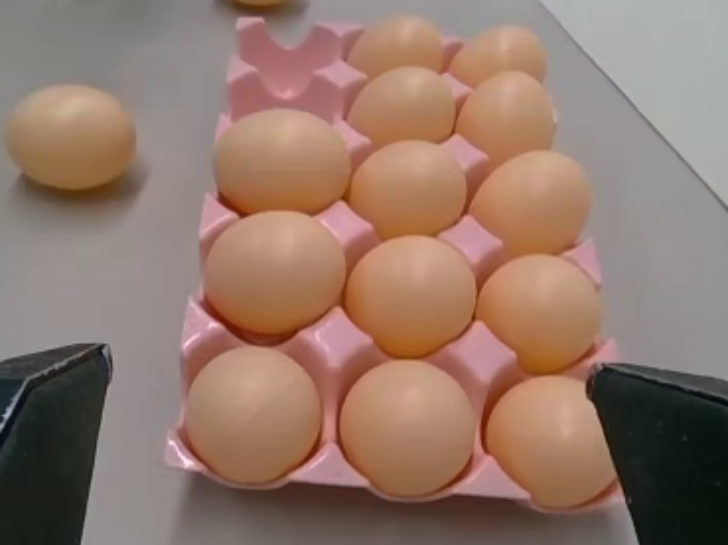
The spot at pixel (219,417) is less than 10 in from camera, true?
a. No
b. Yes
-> b. Yes
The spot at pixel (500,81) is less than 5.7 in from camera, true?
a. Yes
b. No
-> b. No
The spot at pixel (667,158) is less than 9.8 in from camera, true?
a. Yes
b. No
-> b. No
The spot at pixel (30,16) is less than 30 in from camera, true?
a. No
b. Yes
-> b. Yes
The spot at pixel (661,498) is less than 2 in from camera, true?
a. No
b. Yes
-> a. No
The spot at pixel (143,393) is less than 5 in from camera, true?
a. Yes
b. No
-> b. No
